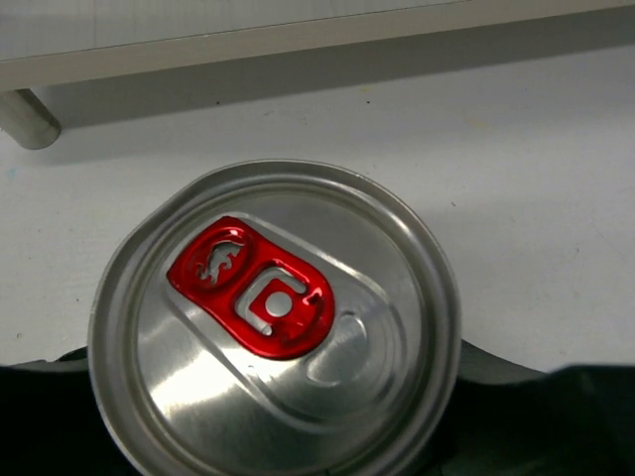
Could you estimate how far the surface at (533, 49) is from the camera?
262 millimeters, roughly.
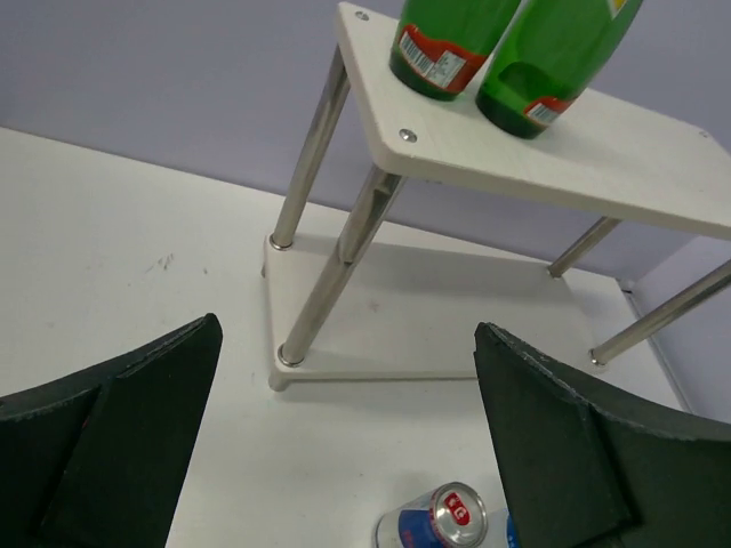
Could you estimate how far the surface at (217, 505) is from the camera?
422 millimeters, roughly.
